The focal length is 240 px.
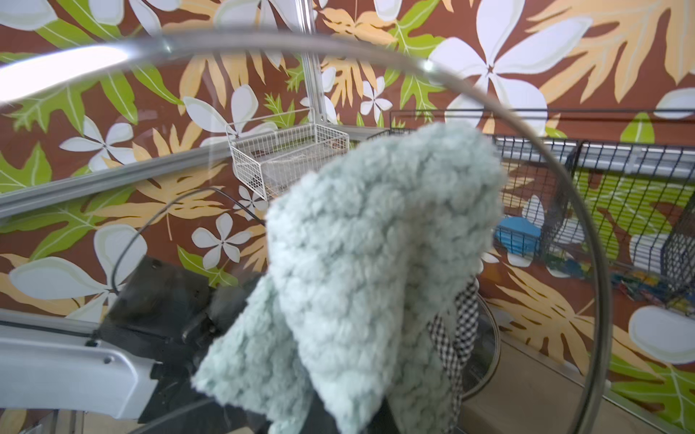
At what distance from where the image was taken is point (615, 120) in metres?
0.322

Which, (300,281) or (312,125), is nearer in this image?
(300,281)

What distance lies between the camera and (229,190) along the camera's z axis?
0.641 metres

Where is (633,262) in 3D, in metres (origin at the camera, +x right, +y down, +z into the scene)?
(0.430, 0.064, 0.364)

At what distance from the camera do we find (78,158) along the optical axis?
1.438ft

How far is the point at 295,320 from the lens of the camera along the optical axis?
63 millimetres

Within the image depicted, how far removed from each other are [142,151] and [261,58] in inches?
13.49

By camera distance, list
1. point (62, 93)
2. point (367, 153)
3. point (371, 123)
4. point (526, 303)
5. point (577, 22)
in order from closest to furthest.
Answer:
point (367, 153) → point (577, 22) → point (62, 93) → point (526, 303) → point (371, 123)

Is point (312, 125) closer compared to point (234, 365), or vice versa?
point (234, 365)

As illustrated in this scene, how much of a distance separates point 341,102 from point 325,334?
2.314ft

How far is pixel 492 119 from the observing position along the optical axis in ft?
1.395

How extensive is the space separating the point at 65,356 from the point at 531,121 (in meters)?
0.605

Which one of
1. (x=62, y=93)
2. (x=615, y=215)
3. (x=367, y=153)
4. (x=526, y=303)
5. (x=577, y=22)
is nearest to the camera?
(x=367, y=153)

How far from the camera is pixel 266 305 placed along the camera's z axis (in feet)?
0.247

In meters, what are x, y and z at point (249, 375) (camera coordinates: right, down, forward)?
(-0.028, 0.044, 0.071)

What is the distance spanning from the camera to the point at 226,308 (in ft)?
0.576

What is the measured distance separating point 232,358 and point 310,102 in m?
0.763

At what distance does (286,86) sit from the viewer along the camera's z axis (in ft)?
2.228

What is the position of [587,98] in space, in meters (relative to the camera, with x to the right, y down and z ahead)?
(0.331, -0.150, 0.333)

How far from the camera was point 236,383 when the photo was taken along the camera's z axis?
69 mm

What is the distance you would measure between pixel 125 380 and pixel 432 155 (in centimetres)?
29.7

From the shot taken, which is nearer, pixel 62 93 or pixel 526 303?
pixel 62 93

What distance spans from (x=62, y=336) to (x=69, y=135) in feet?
1.331
